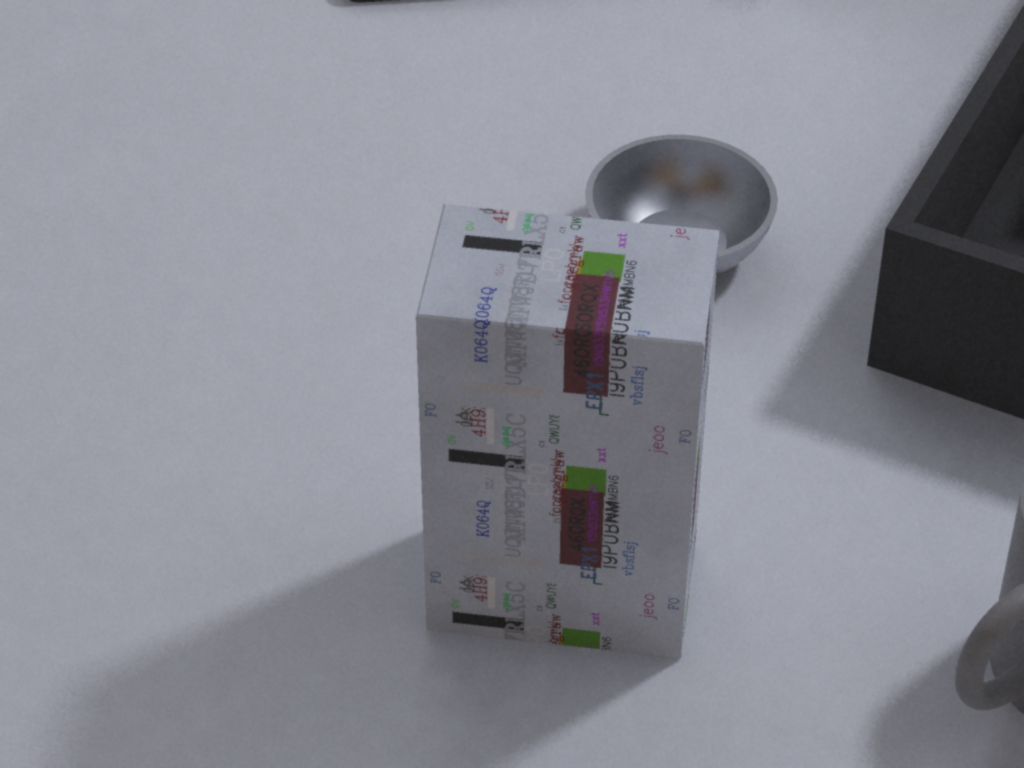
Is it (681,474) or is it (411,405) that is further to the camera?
(411,405)

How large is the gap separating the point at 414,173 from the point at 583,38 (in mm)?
124

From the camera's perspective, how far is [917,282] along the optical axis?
1.02 metres

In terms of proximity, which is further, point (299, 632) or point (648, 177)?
point (648, 177)

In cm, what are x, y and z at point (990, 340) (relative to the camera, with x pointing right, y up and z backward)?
(18.8, 1.7, -102.6)

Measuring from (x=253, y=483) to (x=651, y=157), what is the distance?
0.776 feet

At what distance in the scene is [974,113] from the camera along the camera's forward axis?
1.06 meters

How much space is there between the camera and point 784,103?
118.7cm

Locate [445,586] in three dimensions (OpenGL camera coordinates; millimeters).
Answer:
(-24, -74, -947)

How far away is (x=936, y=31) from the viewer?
122.5 cm

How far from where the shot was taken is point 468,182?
1.15 meters

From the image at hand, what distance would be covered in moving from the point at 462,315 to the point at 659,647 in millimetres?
171

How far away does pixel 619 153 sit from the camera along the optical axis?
43.93 inches

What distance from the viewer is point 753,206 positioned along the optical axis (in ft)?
3.65

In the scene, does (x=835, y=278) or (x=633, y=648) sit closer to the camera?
(x=633, y=648)

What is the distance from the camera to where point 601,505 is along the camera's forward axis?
0.91 meters

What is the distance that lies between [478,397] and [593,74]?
36.1 cm
